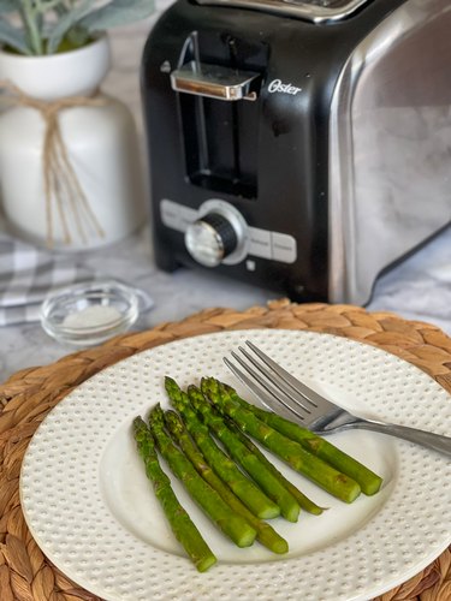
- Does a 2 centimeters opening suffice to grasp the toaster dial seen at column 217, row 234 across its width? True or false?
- false
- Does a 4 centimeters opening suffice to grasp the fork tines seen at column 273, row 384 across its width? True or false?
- true
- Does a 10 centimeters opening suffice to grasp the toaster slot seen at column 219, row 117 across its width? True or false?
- true
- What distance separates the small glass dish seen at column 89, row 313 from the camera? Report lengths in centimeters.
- about 108.3 centimeters
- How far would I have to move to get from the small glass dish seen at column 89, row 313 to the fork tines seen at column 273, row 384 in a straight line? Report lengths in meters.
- about 0.195 meters
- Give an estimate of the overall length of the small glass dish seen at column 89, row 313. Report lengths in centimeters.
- about 6.5 centimeters
